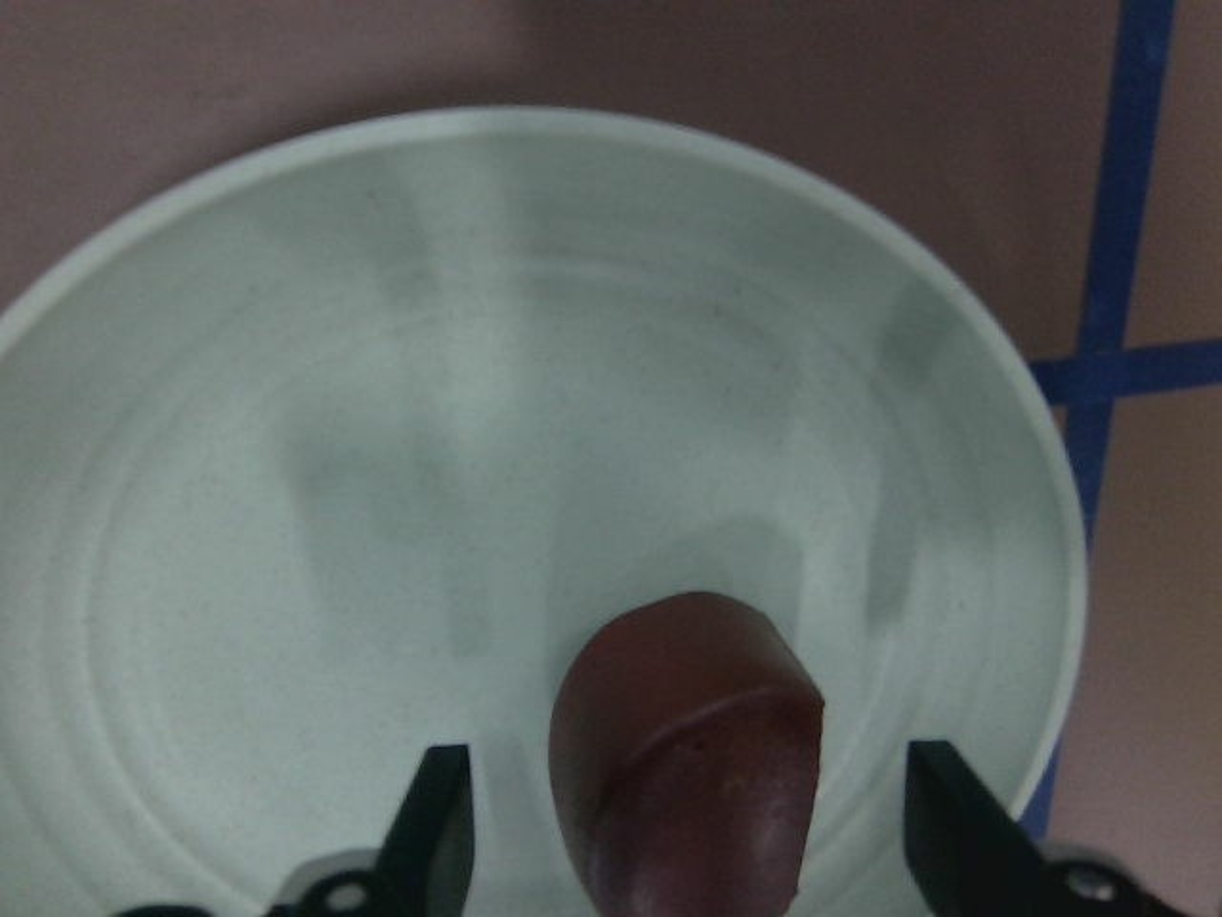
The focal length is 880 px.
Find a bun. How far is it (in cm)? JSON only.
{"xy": [688, 755], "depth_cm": 13.8}
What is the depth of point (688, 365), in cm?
15.2
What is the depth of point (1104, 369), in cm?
16.9
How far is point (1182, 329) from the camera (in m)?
0.17
